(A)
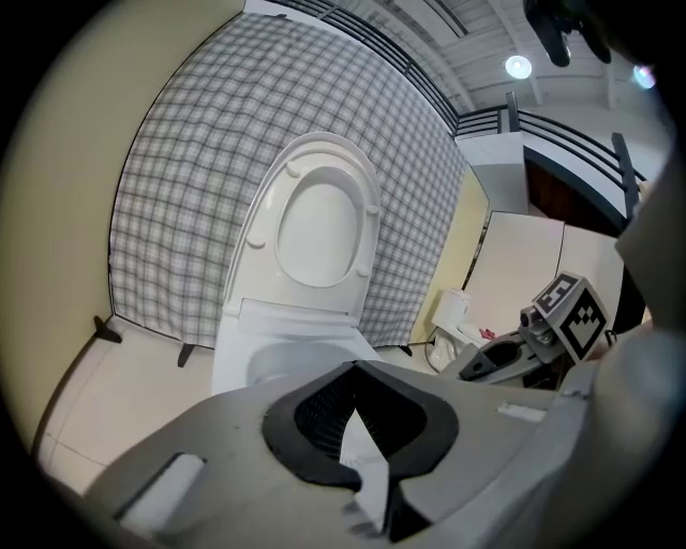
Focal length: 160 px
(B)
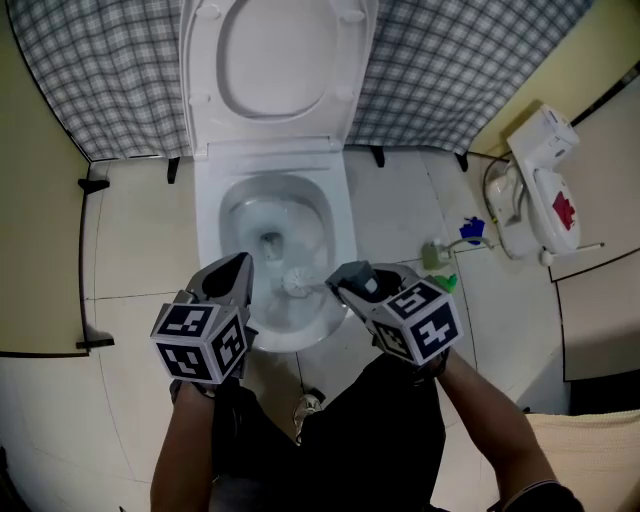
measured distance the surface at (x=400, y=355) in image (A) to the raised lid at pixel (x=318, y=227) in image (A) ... 48 inches.
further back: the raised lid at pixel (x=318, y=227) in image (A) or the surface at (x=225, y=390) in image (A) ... The raised lid at pixel (x=318, y=227) in image (A).
